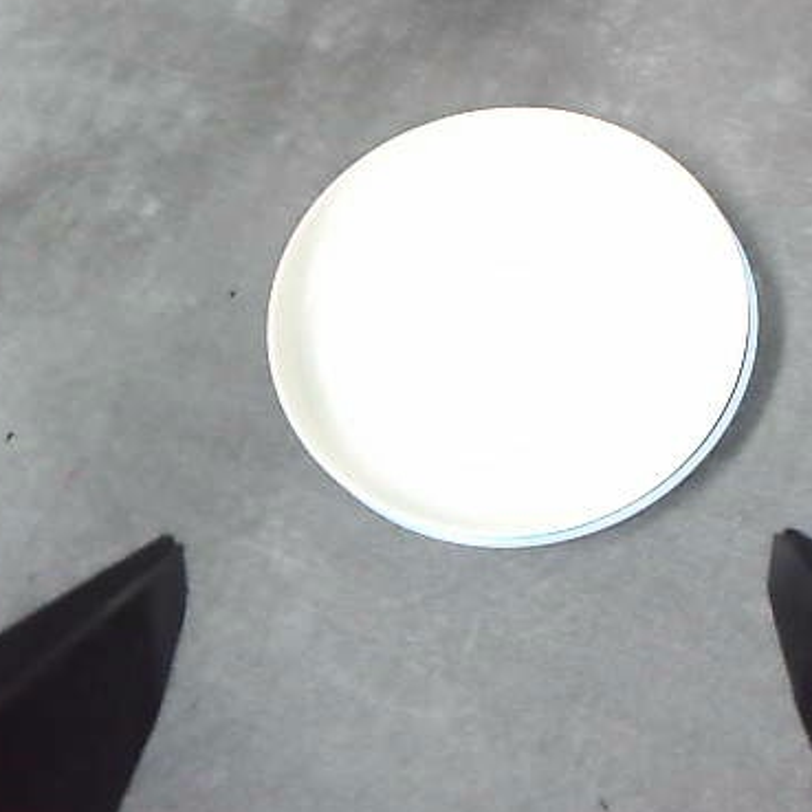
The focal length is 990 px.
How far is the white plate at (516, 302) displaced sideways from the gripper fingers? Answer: Probably 1.7 centimeters to the right.
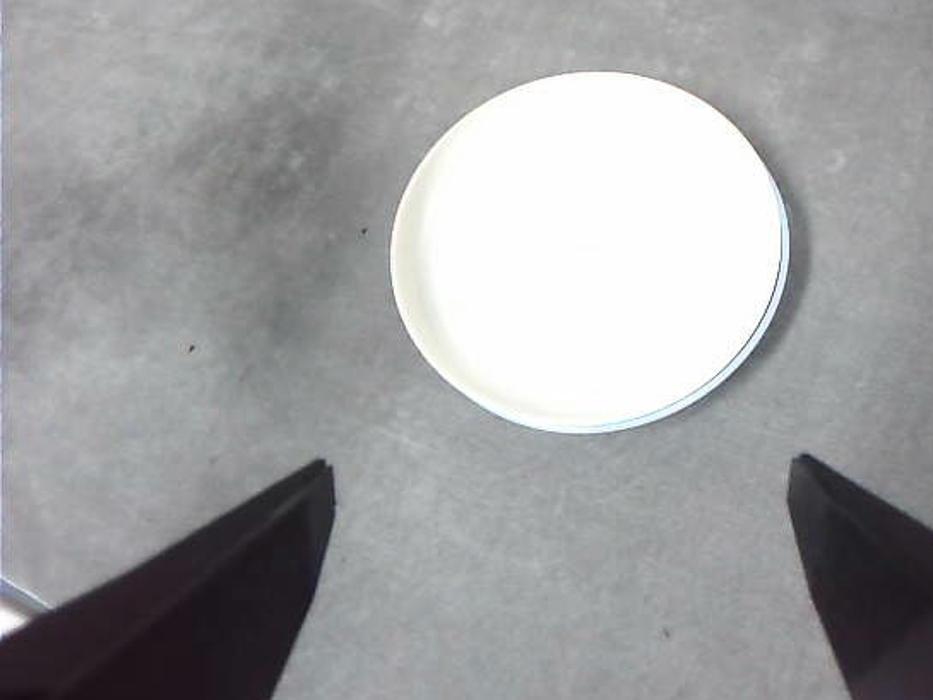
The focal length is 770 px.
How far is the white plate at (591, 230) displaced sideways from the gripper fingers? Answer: Probably 1.7 centimeters to the right.
